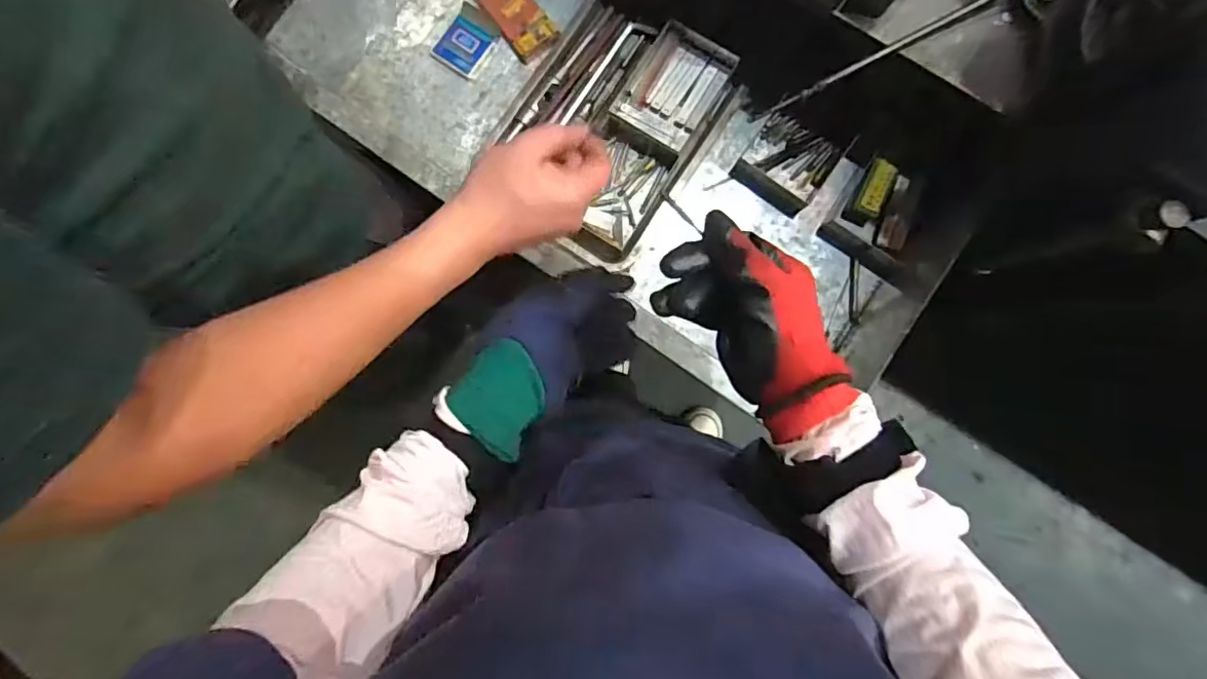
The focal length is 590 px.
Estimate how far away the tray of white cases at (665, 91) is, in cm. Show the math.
Edges: (709, 41), (642, 147)
True size ≈ 17.0 cm
Size in the image = √((709 − 642)² + (147 − 41)²) = 125 px
Distance from the camera = focal length × true size / size in the image = 590 × 17.0 / 125 = 80.2 cm
